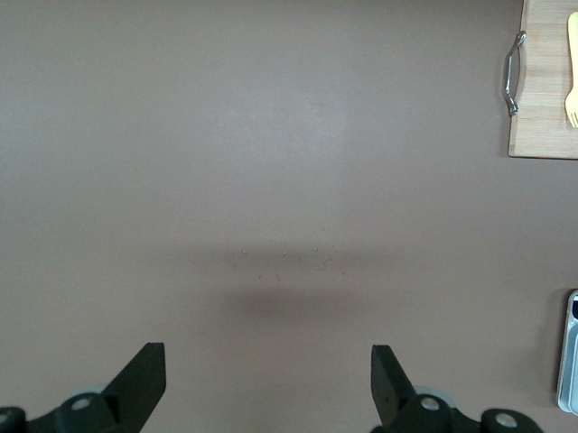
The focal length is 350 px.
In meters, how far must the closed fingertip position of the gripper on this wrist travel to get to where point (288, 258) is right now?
0.386

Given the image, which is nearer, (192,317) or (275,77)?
(275,77)

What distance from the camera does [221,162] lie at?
532 millimetres

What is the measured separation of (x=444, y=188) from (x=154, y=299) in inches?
19.21

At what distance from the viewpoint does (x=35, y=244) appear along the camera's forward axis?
1.807ft

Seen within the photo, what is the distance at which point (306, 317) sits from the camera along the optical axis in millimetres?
562

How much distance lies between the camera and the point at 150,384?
13.5 centimetres

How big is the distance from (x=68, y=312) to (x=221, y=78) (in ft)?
1.466

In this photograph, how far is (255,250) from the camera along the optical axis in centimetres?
54.9

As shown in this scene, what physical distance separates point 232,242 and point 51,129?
325 mm

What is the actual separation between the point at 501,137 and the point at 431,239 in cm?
18.5

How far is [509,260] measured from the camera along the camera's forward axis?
547mm

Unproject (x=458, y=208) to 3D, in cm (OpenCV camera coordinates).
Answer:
(25.7, -1.8, 53.8)

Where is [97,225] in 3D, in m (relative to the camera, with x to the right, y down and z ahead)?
(-0.304, 0.009, 0.546)

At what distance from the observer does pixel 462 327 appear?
56.2 cm

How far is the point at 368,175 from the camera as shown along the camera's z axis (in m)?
0.533

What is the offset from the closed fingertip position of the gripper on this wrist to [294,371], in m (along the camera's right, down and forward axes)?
(0.015, 0.186, 0.409)

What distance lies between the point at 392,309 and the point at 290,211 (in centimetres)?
22.7

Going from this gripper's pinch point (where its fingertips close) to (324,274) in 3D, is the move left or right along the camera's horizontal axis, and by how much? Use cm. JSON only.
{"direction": "right", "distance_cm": 6.2}

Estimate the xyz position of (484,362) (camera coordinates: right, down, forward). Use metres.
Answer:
(0.316, 0.233, 0.569)

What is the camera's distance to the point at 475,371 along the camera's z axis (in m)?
0.571

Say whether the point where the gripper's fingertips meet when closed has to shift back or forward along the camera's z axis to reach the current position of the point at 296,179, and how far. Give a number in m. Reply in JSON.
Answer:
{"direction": "forward", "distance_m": 0.370}

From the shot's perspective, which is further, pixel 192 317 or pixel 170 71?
pixel 192 317

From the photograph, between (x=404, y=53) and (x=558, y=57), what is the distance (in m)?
0.220

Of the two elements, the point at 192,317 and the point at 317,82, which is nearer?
the point at 317,82
